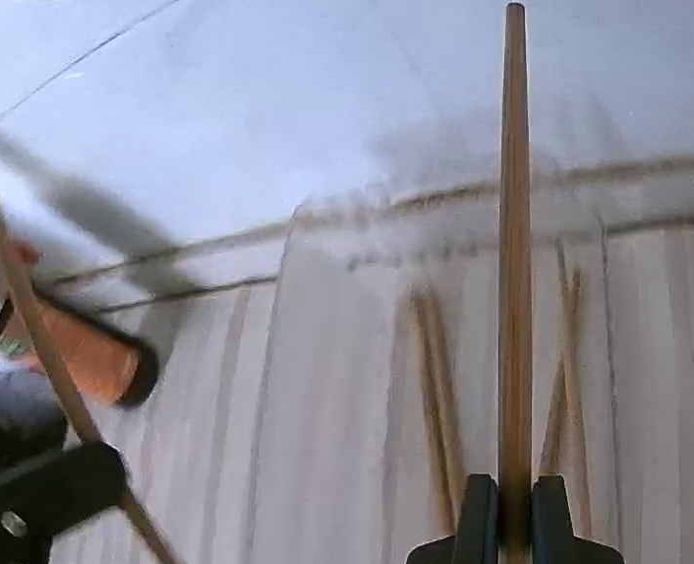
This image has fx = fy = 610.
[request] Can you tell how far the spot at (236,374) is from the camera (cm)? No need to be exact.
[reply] About 42 cm from the camera.
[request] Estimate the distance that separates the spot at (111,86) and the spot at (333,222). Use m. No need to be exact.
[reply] Around 0.16 m.
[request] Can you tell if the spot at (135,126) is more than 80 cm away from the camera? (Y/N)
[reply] N.
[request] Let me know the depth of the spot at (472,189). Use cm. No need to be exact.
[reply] That's 32 cm.
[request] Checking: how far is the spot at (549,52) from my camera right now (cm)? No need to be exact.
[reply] It's roughly 24 cm from the lens.
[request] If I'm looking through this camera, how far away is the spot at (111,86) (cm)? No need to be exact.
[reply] About 30 cm from the camera.
